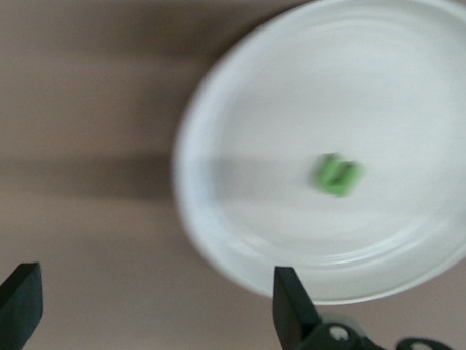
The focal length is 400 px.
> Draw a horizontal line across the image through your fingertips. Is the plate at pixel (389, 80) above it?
yes
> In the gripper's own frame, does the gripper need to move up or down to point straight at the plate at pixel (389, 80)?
up
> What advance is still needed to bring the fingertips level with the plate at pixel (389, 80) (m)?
0.067 m
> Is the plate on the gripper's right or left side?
right
